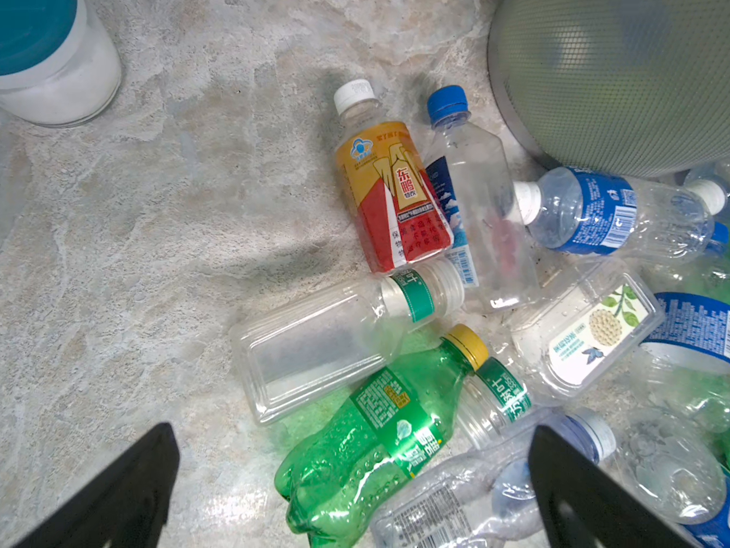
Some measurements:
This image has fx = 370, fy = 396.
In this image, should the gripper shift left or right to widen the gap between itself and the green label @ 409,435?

left

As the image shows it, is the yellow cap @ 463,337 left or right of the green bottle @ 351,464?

right

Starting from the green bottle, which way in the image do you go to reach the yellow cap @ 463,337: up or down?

up

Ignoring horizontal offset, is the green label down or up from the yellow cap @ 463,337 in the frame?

down

